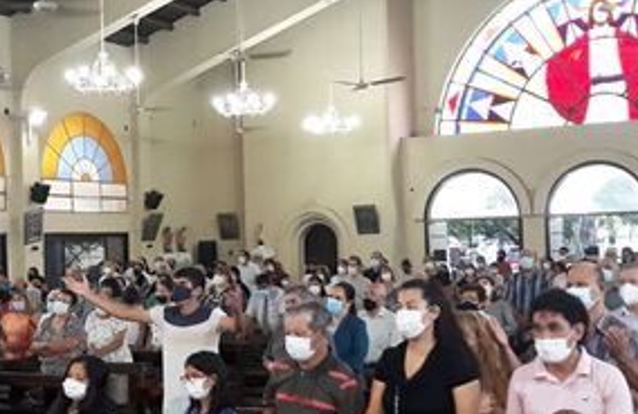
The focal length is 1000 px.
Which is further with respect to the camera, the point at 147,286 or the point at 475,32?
the point at 475,32

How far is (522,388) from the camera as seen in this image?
3.72 meters

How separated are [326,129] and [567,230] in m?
5.15

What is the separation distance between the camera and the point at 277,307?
990cm

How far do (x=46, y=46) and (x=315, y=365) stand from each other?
12.9 metres

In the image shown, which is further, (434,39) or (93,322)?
(434,39)

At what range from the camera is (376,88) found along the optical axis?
18.8 m

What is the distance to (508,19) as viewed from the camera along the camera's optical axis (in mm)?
19026

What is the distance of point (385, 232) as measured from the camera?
1903 cm

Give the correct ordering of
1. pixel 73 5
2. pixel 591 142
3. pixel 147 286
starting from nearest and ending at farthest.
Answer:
pixel 147 286 → pixel 73 5 → pixel 591 142

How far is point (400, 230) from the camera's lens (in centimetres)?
1922

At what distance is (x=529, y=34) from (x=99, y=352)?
13437 mm

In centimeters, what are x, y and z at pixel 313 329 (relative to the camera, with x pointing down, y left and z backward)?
(47, 2, -385)

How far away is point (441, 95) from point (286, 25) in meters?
3.30

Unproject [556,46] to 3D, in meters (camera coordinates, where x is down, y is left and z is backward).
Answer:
(-2.88, -4.21, -18.66)

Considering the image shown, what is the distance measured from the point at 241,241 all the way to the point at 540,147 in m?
6.07

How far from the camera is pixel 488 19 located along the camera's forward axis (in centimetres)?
1911

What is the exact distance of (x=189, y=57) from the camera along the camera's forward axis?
1860 cm

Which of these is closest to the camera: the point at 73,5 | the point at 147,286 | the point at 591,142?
the point at 147,286

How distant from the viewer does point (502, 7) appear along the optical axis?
1903cm

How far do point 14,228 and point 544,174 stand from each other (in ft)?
30.5

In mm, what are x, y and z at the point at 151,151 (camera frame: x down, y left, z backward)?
(-1080, 3278, -19413)

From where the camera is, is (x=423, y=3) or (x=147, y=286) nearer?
(x=147, y=286)
